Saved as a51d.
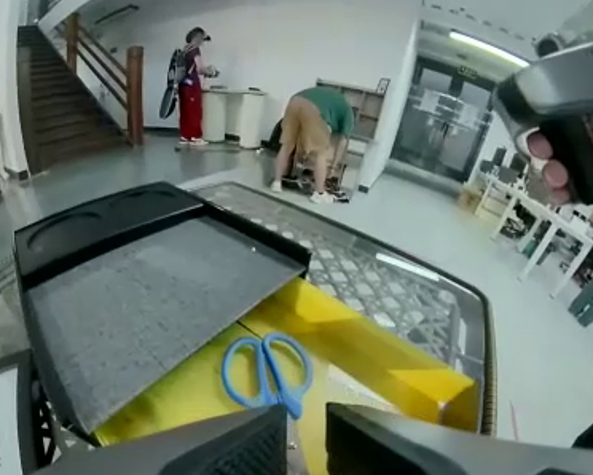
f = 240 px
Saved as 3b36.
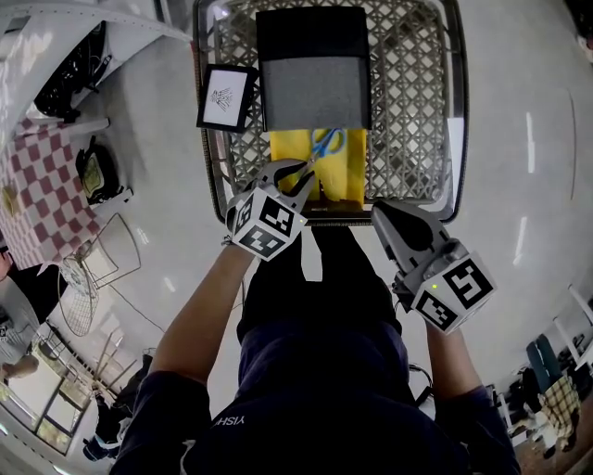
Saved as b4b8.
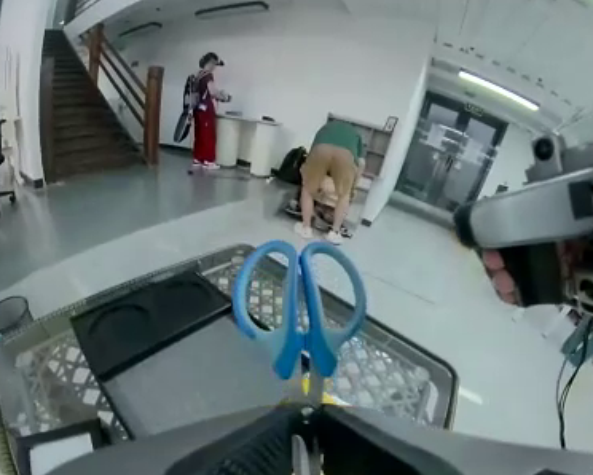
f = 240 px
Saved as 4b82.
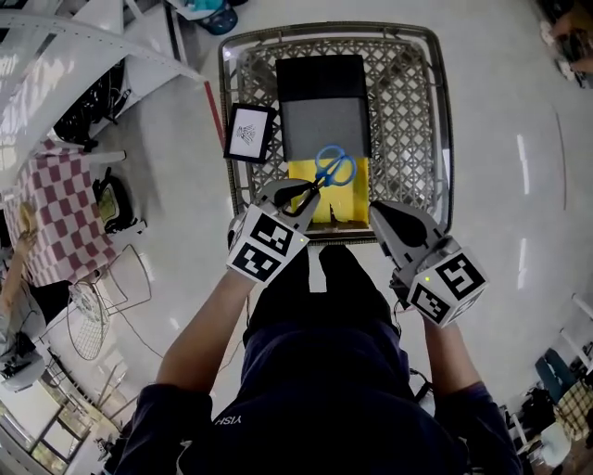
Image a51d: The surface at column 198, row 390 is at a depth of 15.0 cm.
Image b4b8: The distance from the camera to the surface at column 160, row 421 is 17.2 cm.
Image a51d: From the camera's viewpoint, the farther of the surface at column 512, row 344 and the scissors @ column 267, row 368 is the surface at column 512, row 344.
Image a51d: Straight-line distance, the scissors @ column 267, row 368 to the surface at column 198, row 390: 5.6 cm.
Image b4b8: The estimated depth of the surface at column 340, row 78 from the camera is 295.5 cm.
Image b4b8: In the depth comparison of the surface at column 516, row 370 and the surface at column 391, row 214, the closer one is the surface at column 516, row 370.
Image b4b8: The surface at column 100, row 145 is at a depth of 266.8 cm.
